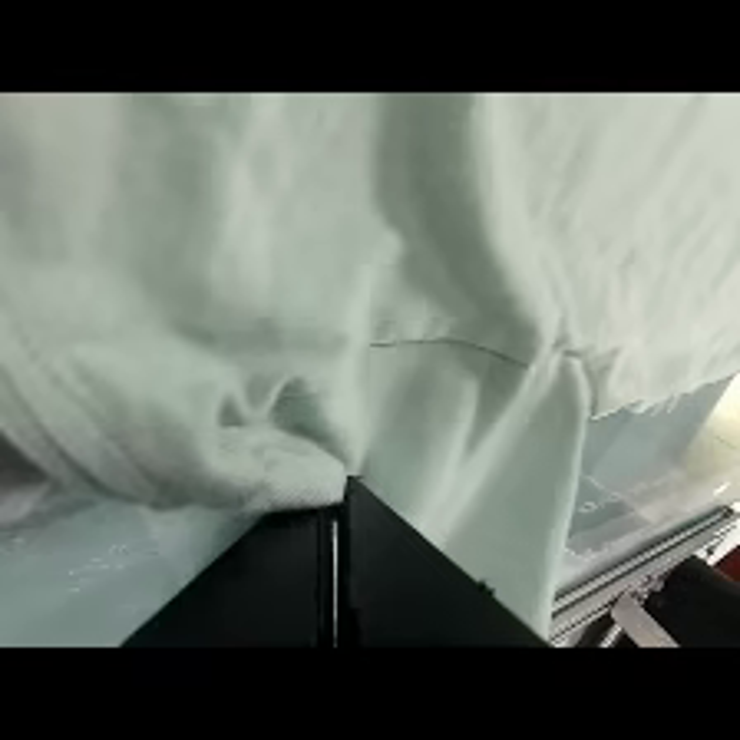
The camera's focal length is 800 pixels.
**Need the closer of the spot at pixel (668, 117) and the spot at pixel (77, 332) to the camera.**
spot at pixel (77, 332)

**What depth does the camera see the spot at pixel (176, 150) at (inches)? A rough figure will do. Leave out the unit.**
4

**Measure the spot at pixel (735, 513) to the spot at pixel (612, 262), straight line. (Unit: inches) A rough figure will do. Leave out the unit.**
20

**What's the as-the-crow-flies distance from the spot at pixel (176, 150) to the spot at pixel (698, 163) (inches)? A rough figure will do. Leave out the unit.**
7

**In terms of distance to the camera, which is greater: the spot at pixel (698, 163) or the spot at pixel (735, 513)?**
spot at pixel (735, 513)

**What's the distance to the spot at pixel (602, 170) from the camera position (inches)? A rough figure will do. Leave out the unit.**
8

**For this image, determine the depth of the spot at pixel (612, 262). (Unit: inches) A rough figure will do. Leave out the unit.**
9

